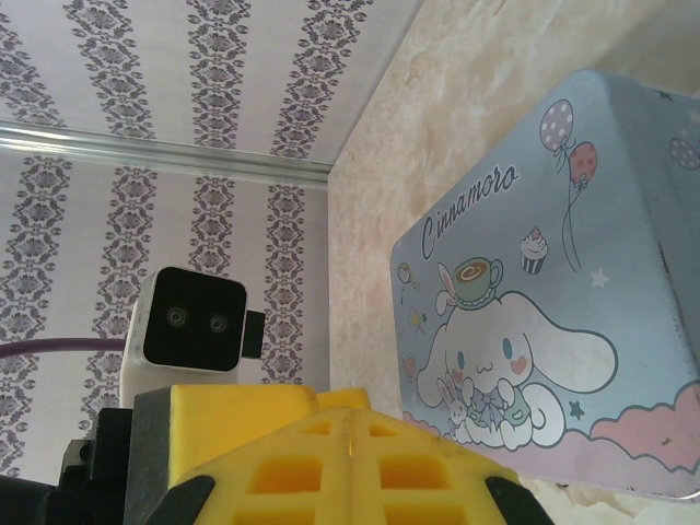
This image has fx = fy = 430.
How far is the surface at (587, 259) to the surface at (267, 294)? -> 0.680m
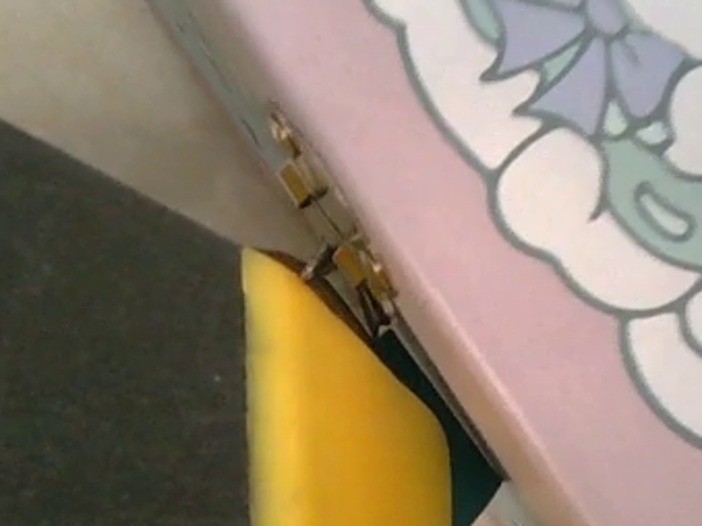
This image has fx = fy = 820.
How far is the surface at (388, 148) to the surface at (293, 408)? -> 0.024m
